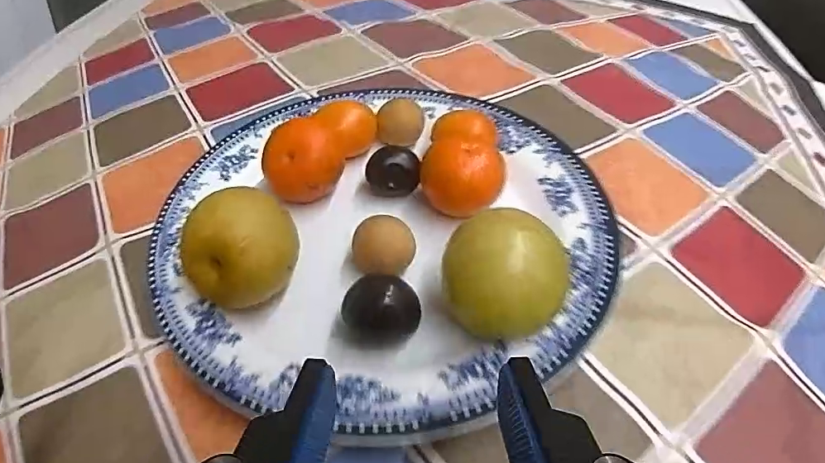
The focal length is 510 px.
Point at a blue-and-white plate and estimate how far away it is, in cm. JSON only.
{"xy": [425, 389], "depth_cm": 17.1}
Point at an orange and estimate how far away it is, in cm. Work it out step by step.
Position in the image: (301, 154)
Edge pixels: (285, 122), (318, 197)
Size in pixels = √((318 − 285)² + (197 − 122)²) = 82 px
Physical size ≈ 3.9 cm
Distance = focal length × physical size / size in pixels = 510 × 3.9 / 82 = 24.3 cm
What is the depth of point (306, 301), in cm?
20.5
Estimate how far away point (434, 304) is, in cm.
20.5
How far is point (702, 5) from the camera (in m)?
0.532
